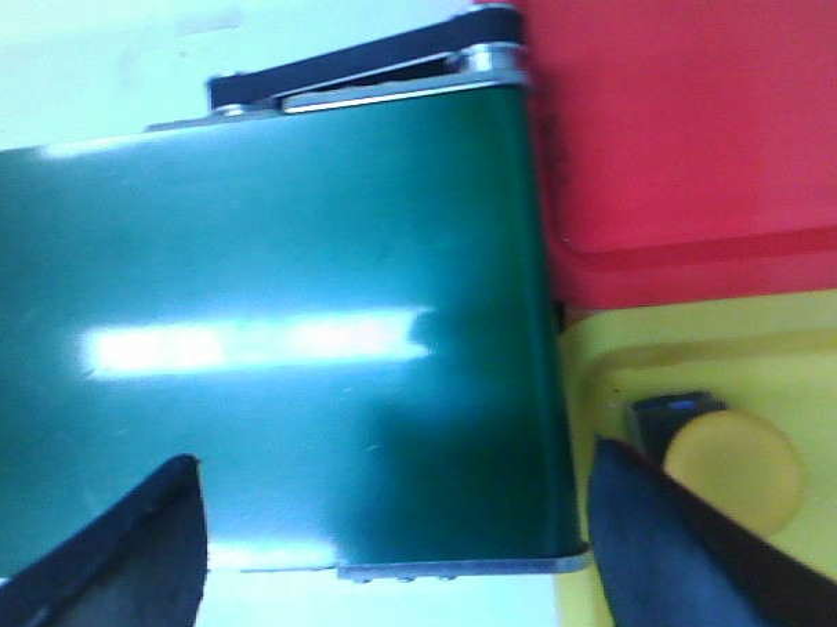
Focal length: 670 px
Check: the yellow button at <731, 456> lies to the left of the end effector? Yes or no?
no

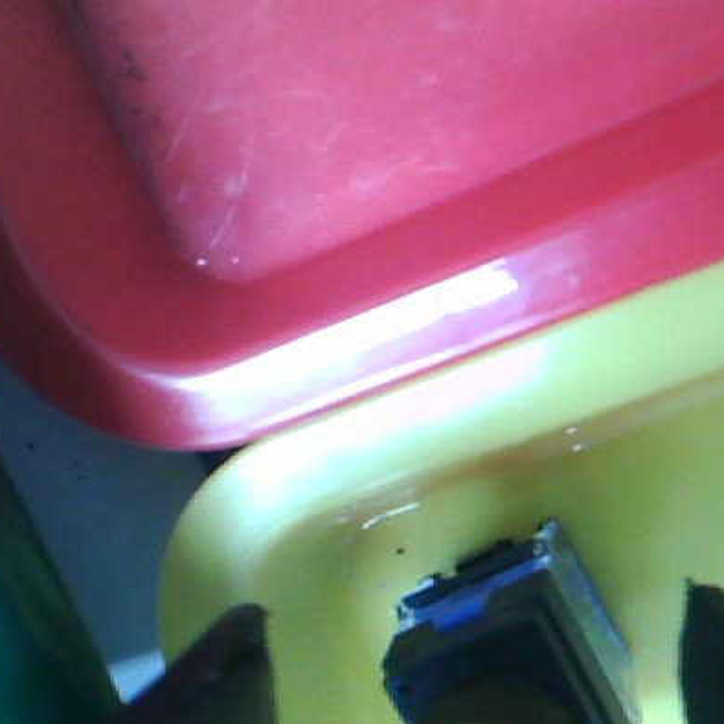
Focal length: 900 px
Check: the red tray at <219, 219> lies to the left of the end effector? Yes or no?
yes

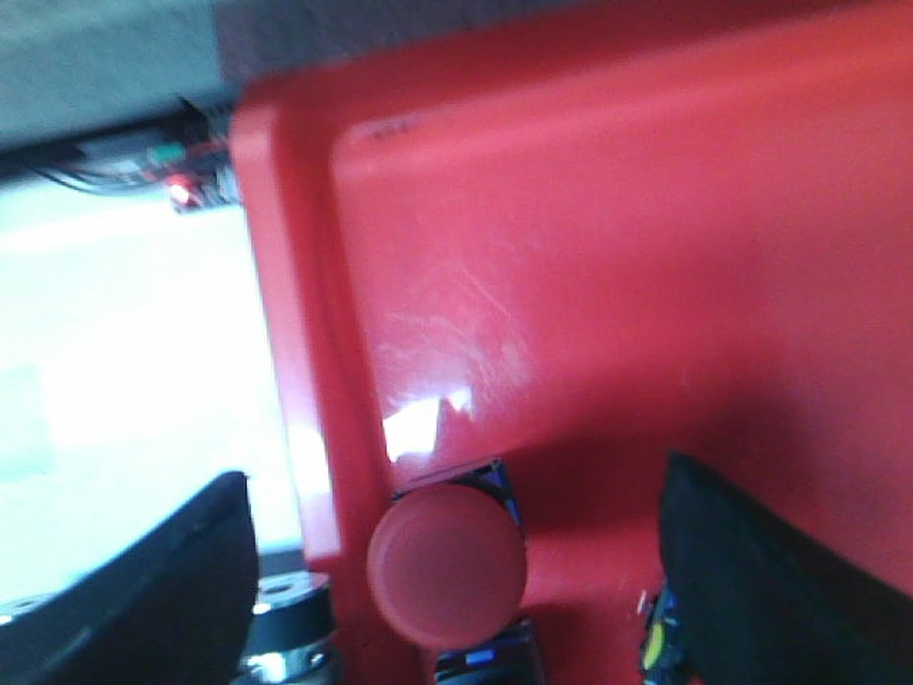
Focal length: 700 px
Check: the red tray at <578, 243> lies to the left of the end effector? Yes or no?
no

